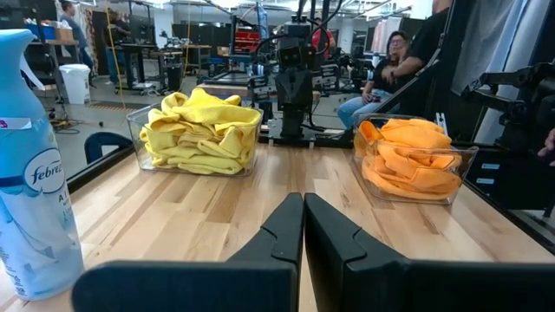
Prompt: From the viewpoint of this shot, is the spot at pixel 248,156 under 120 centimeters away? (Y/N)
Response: Y

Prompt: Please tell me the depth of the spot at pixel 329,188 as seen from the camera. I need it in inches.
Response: 21.1 inches

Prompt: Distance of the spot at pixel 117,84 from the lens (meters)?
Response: 4.653 meters

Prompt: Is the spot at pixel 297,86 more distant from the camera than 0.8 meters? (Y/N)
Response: N

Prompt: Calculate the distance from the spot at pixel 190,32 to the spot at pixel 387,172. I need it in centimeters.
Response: 459.6 centimeters

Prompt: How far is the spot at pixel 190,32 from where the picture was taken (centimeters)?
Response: 434.2 centimeters

